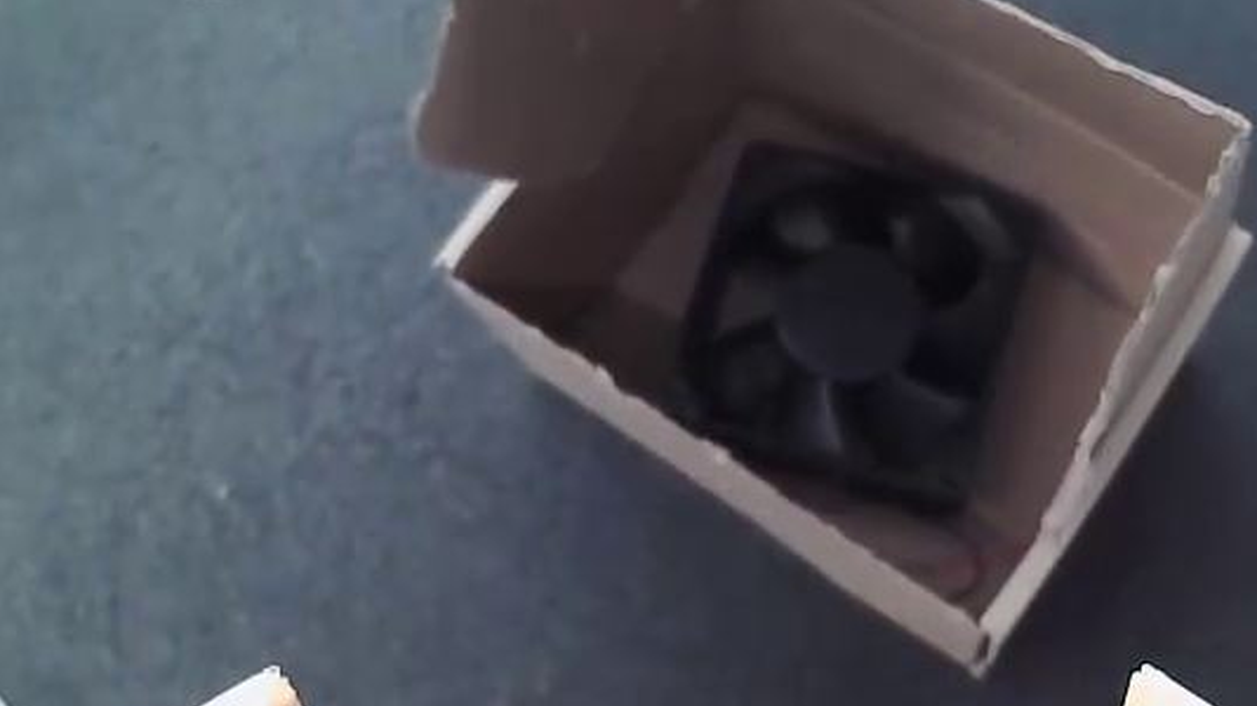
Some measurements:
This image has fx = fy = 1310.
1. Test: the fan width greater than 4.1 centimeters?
yes
